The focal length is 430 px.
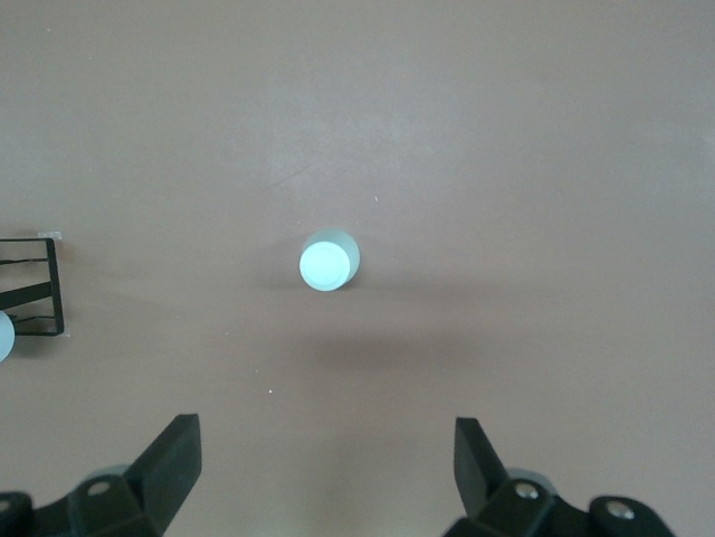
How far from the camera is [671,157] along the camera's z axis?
539 mm

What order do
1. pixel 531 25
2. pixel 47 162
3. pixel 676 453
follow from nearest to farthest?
pixel 531 25 → pixel 47 162 → pixel 676 453

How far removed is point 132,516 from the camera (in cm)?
9.9

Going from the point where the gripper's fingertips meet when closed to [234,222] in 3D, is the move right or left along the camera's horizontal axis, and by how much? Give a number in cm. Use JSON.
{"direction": "left", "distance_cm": 15.3}

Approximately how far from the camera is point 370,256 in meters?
0.566

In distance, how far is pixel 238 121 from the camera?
0.541 m

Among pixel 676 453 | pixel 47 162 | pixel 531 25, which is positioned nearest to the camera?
pixel 531 25

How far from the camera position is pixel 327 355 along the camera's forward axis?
1.929ft

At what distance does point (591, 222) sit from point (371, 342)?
12.84 inches

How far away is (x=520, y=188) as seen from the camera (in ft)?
1.799

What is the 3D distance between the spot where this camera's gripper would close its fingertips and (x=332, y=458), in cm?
49.4

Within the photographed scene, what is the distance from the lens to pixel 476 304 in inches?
22.57

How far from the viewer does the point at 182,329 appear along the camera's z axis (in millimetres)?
586

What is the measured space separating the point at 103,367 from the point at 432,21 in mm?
627

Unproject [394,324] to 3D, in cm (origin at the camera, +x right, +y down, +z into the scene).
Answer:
(4.6, 7.3, 58.0)

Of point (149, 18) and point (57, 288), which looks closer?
point (149, 18)

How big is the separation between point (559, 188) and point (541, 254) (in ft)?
0.283

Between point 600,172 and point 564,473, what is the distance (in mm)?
418

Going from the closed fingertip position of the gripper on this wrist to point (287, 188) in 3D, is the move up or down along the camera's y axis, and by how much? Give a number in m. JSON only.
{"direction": "up", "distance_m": 0.164}

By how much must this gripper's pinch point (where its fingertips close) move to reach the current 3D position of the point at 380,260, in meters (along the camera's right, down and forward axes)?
(0.037, -0.073, 0.403)

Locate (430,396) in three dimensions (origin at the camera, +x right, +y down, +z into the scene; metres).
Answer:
(0.097, 0.174, 0.595)

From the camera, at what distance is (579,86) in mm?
528

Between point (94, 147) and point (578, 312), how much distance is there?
666 millimetres

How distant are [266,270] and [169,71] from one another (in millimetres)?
275

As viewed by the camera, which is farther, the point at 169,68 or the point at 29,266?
the point at 29,266

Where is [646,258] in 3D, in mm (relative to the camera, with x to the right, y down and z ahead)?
(373, -15, 559)

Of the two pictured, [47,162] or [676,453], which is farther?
[676,453]
